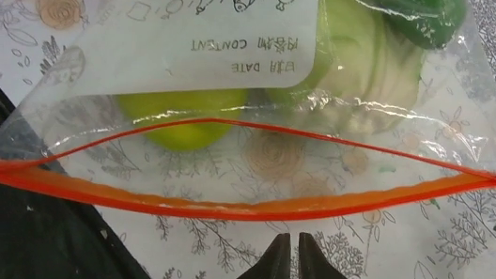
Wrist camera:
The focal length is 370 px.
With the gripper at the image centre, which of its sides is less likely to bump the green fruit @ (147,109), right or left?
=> right
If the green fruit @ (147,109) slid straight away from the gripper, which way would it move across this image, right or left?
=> left
